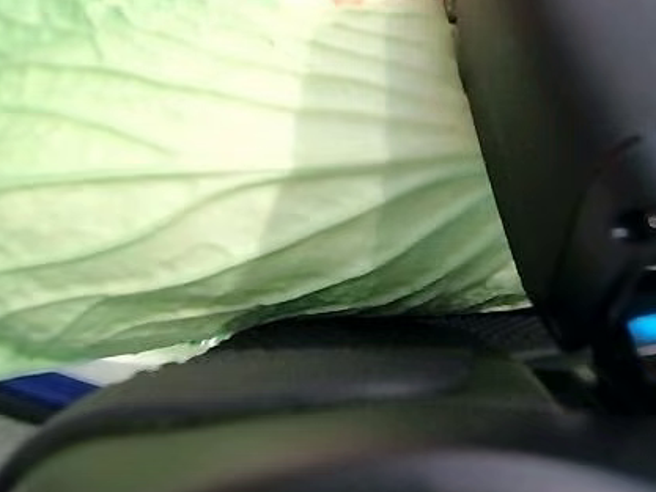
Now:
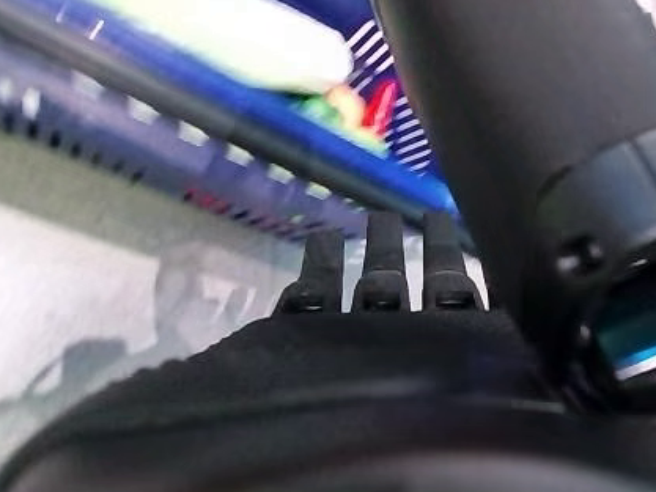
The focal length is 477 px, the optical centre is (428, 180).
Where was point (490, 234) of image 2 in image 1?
on the gripper
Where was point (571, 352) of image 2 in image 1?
on the gripper
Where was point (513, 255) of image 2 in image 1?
on the gripper
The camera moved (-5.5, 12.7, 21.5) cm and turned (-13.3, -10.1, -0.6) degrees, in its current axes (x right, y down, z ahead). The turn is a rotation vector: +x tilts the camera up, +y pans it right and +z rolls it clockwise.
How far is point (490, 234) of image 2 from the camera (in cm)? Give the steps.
Same point in image 1: it moves with the camera, so can't triangulate
Depth by eye ≈ 6.5 cm
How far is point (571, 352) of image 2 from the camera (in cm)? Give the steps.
Same point in image 1: it moves with the camera, so can't triangulate
Depth by eye ≈ 6.0 cm
